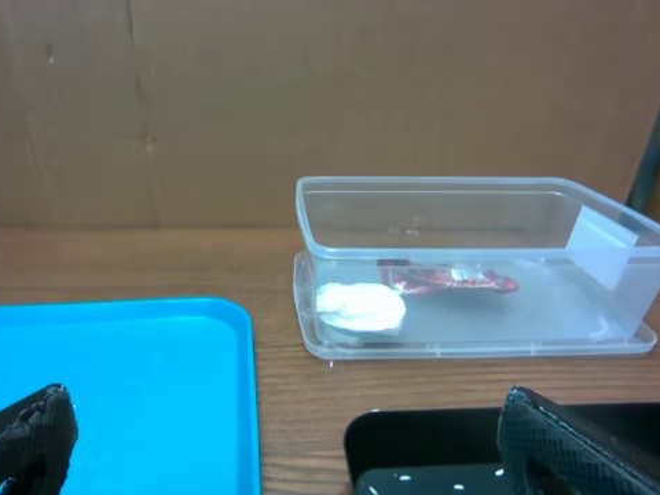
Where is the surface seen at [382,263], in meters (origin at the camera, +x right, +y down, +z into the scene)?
(0.039, 0.012, 0.346)

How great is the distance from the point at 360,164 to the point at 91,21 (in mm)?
371

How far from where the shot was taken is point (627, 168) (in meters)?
0.656

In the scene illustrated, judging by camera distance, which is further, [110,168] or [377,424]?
[110,168]

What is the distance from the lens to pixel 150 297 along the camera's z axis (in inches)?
17.96

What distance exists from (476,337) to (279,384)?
0.179 meters

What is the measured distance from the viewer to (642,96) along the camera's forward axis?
61.1 cm

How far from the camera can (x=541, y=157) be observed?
63.5 cm

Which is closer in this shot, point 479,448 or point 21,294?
point 479,448

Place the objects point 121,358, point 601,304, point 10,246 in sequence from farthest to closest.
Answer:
point 10,246 > point 601,304 > point 121,358

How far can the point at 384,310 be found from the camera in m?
0.378

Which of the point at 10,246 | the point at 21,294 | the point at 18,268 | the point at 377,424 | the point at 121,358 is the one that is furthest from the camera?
the point at 10,246

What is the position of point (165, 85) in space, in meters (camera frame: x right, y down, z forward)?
(-0.203, -0.199, 0.530)

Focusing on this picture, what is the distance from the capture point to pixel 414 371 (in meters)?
0.381

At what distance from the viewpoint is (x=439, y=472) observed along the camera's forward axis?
11.51 inches

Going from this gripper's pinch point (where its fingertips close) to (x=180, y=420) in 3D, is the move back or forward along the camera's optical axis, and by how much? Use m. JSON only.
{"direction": "forward", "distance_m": 0.218}

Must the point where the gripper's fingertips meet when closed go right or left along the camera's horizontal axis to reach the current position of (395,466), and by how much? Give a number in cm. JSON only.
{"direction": "right", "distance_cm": 5.1}

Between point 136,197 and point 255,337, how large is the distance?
0.310 meters

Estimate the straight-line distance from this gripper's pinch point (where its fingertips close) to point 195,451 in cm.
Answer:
23.4

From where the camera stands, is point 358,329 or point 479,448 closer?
point 479,448

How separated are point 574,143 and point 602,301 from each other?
309 millimetres

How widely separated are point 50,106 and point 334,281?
0.442 meters

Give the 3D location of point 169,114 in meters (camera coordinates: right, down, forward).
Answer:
(-0.203, -0.168, 0.546)

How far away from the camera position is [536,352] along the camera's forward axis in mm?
410

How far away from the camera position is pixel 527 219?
54.6 cm

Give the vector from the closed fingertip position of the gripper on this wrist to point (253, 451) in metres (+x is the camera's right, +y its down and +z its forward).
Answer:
(-0.038, 0.093, 0.181)

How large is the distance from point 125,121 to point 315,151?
0.247m
